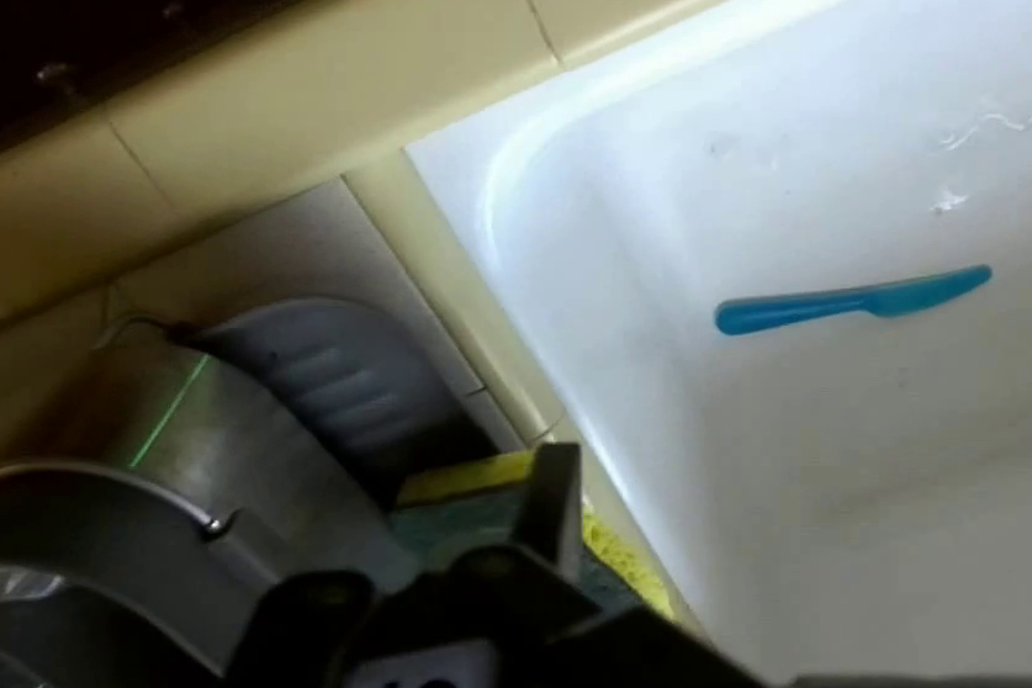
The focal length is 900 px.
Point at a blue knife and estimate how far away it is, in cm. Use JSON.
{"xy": [852, 302], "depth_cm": 56.7}
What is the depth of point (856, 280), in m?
0.562
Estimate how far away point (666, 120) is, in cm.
50.0
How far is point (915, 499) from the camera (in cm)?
66.1
